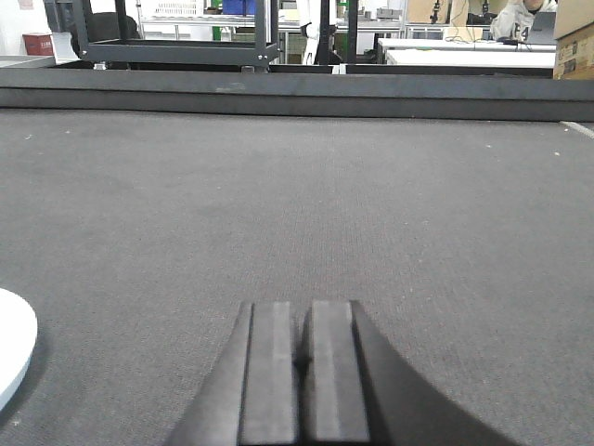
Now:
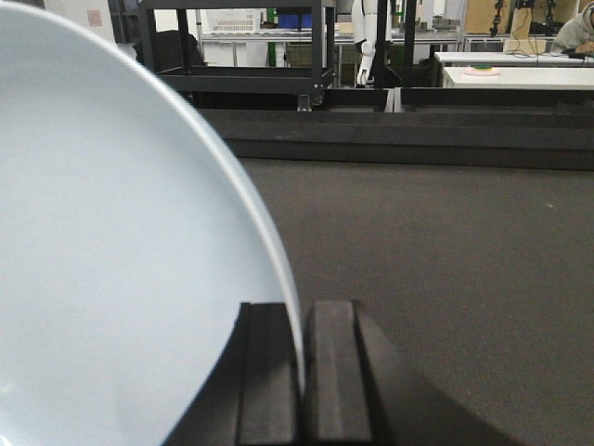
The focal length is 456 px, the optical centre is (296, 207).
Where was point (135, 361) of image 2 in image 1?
out of view
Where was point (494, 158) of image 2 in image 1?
[435, 110]
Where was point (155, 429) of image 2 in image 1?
out of view
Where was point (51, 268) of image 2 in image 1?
out of view
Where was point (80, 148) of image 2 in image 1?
out of view
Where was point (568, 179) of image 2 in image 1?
[505, 126]
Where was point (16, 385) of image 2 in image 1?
out of view
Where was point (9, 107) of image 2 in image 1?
out of view
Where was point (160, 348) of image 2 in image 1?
out of view
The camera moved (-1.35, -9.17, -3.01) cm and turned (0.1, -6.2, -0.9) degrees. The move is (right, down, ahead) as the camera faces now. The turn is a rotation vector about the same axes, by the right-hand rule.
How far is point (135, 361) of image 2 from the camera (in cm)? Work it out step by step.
In image 1: out of view, so can't triangulate
Estimated depth ≈ 14.5 cm
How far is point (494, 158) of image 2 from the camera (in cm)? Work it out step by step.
In image 1: (435, 110)
Lens distortion: small
With the camera's turn undone = (435, 110) rotated by (-0.1, 6.2, 0.9) degrees = (493, 110)
Disparity in y = 110 - 158 = -48 px
Pixels from centre = 110 - 207 = -97 px
Depth = (focal length × move down - pixels from centre × move ahead) / disparity = (456 × (-9.17) - (-97) × (-3.01)) / (-48) = (-4181.52 - 291.97) / (-48) = -4473.49 / (-48) = 93.2 cm
